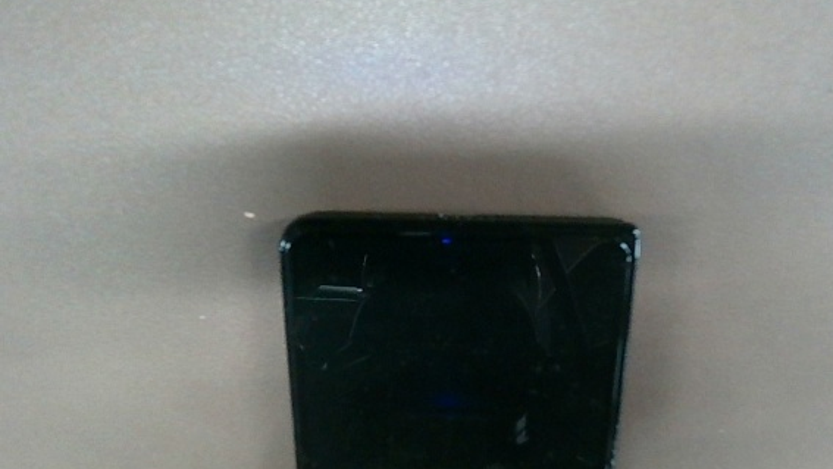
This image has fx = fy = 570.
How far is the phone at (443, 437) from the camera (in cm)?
12.4
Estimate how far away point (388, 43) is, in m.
0.108
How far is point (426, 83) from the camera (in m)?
0.111
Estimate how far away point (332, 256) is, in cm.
11.1
